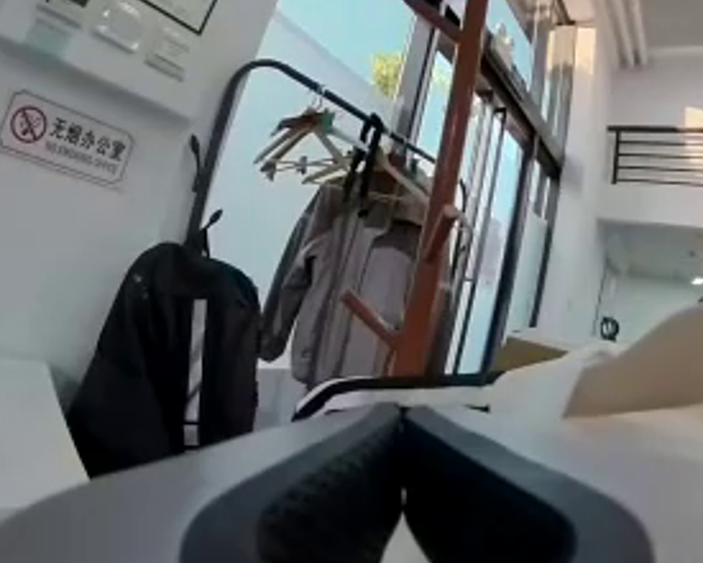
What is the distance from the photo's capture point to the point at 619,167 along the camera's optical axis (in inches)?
166.55

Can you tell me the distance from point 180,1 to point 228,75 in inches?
7.54

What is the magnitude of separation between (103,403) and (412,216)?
0.891 metres

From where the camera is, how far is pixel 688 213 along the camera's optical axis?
3692mm

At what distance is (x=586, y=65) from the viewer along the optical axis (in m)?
3.612

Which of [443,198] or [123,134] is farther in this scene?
[123,134]

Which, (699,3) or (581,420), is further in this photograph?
(699,3)

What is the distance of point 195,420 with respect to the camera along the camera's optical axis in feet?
2.273

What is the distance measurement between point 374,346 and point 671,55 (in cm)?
610.0

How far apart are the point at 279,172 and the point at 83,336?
2.302ft

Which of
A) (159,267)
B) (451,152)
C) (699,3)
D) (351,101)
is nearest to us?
(451,152)

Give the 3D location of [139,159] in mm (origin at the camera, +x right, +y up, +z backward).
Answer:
(-438, 234, -723)

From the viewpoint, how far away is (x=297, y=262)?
47.85 inches

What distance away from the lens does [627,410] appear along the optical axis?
156 mm

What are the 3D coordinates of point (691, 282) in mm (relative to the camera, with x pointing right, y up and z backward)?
(4538, -178, -4085)

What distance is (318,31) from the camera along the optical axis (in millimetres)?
1354

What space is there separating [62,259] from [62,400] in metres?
0.280

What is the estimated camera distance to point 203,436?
690 mm

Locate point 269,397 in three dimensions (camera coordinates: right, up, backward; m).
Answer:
(-0.347, -0.494, -1.635)

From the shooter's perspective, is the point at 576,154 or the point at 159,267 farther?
the point at 576,154

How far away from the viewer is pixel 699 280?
4004 mm

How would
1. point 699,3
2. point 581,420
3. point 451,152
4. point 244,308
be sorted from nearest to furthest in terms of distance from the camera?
point 581,420 → point 451,152 → point 244,308 → point 699,3

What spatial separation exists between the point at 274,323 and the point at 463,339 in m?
1.777
